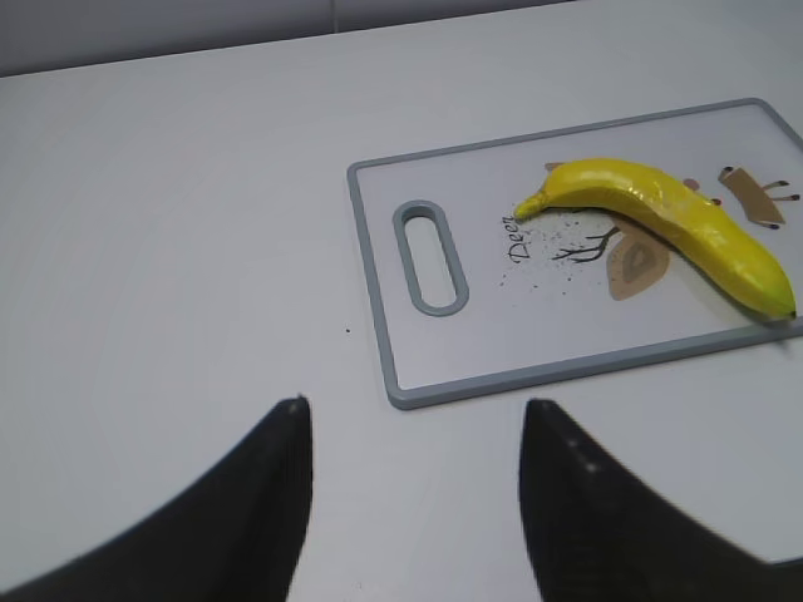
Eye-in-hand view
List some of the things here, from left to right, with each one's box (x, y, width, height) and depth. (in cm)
- white cutting board: [349, 99, 454, 310]; 40.7 cm
- yellow banana: [514, 158, 281, 159]; 40.7 cm

